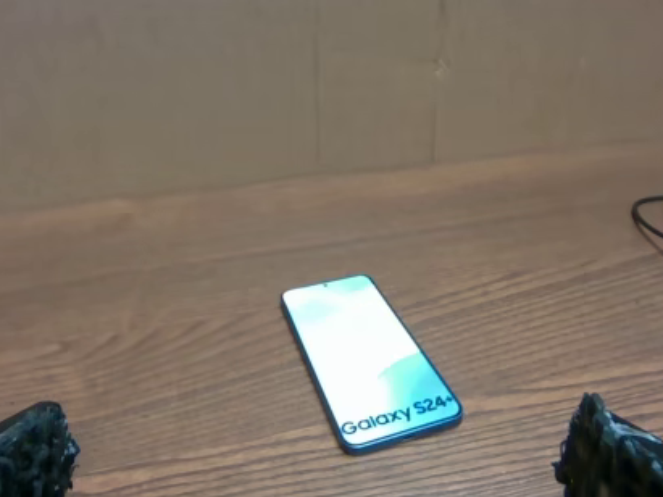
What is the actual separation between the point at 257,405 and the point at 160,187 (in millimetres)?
358

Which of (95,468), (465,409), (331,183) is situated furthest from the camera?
(331,183)

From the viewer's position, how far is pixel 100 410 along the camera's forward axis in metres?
0.321

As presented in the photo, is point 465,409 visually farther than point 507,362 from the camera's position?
No

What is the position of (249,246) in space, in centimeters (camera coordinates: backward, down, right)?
(-49.4, -0.2, -7.8)

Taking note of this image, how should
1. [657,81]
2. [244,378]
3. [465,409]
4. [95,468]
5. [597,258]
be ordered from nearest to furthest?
[95,468], [465,409], [244,378], [597,258], [657,81]

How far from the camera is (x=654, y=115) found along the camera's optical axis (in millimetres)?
711

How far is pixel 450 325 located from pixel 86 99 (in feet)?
1.411

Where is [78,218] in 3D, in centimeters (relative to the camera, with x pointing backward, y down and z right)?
(-55.4, -3.2, -27.0)

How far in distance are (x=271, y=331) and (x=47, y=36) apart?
1.232ft

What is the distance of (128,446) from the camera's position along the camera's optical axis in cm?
29.8

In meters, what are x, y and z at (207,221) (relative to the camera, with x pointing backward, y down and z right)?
(-0.540, -0.027, -0.128)

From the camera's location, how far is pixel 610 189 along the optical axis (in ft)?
1.914

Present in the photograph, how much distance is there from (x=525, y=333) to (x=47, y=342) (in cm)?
34.6

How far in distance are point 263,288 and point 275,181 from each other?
22.2 cm

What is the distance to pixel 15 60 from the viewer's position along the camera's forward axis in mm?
508

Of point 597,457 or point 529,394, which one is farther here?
point 529,394

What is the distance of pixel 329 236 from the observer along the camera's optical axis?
0.506 meters

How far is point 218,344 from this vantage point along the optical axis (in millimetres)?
372

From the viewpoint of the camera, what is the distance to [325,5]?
0.551 m

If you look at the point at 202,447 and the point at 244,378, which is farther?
the point at 244,378

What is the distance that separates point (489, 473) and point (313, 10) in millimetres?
472

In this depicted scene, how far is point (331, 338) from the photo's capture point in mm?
365
